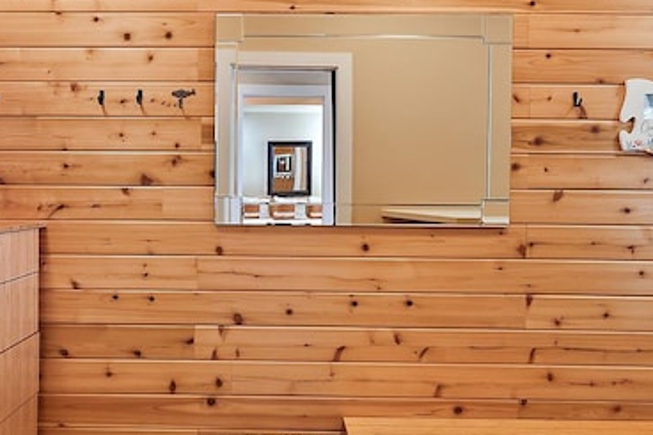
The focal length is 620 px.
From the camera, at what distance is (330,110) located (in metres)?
2.19

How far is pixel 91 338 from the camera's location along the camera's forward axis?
2.16 meters

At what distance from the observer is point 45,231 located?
7.02ft

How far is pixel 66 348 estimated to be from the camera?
7.09ft

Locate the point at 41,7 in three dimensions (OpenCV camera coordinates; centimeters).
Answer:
(-101, -74, 210)

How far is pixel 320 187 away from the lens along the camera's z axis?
7.23 feet

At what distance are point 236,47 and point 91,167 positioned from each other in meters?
0.67

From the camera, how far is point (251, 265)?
220 centimetres

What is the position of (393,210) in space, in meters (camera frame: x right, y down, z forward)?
(0.23, -0.03, 2.21)

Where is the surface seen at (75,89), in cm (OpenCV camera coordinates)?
(-89, -45, 212)

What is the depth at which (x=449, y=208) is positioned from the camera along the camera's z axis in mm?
2228

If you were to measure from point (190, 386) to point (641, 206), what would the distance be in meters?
1.72

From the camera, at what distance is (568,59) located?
2249 mm

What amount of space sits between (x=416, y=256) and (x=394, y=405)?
532 millimetres

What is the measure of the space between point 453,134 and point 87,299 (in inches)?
56.0

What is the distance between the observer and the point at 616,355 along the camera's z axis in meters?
2.31

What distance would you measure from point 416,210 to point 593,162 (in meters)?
0.65

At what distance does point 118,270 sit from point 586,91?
1.77 meters
